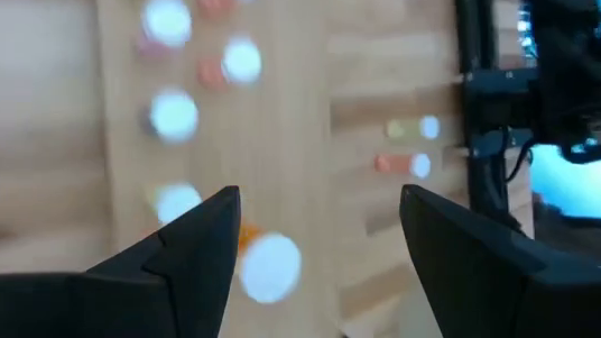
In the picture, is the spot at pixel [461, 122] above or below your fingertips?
above
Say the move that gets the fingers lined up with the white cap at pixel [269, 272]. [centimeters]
left by 2 cm, down by 11 cm
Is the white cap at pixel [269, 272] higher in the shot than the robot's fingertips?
no
